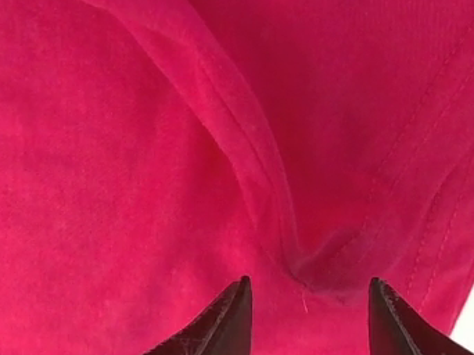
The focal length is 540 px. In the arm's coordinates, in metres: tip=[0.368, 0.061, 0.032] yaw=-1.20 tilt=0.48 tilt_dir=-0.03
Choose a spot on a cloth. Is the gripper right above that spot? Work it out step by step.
Cloth: pixel (154, 93)
Going straight down, the gripper lands at: (300, 271)
Gap right in the picture ≈ -0.035 m
Gap up in the picture ≈ 0.052 m
Picture right, in the arm's axes = (cos(yaw), sin(yaw)) = (cos(-1.20), sin(-1.20)) = (0.362, -0.932)
Picture up, in the arm's axes = (-sin(yaw), cos(yaw)) = (0.932, 0.362)
Move = gap right · picture right + gap up · picture up = -0.035 · (0.362, -0.932) + 0.052 · (0.932, 0.362) = (0.036, 0.051) m
New position = tip + move = (0.368, 0.061) + (0.036, 0.051) = (0.404, 0.112) m
Distance to move = √(0.036² + 0.051²) = 0.062 m
Lined up (within 0.02 m)? 0.062 ≥ 0.02, so no
